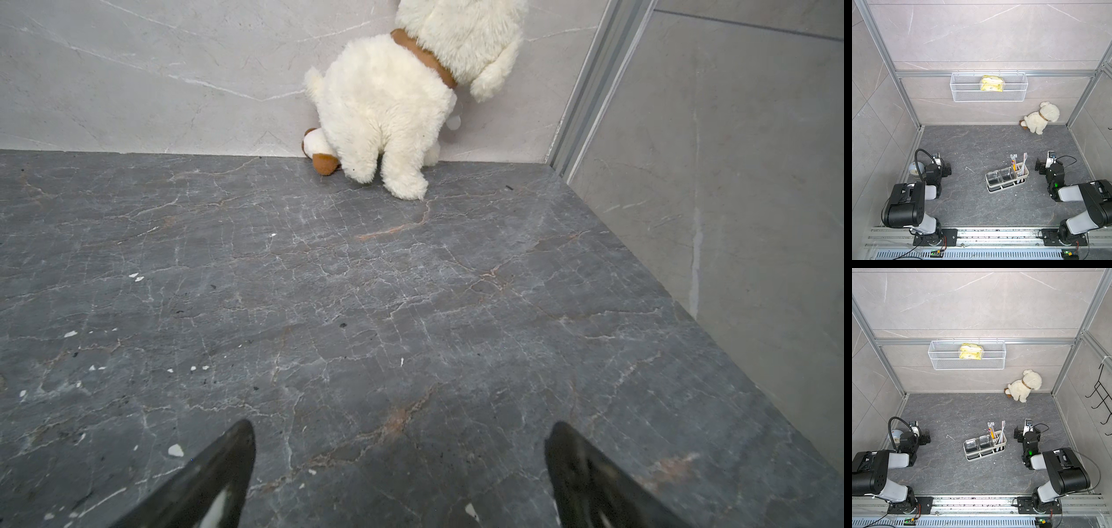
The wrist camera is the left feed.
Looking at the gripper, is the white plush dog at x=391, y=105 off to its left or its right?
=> left
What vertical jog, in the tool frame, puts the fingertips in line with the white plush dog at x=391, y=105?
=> 9 cm up
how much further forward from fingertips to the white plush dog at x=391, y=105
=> about 26 cm
